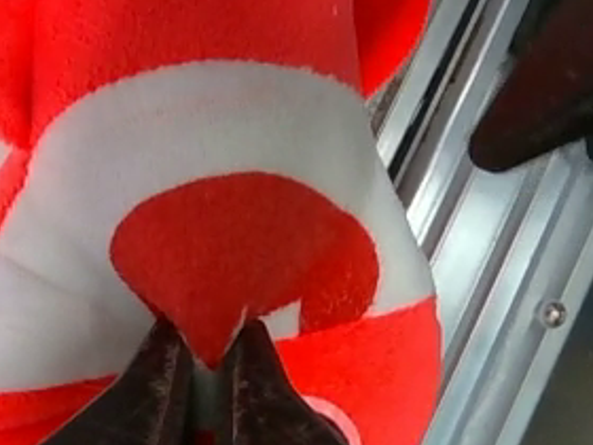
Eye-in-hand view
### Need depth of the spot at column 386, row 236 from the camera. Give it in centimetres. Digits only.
15.6

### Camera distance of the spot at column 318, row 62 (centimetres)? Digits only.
14.0

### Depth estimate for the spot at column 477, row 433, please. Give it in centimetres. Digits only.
32.9

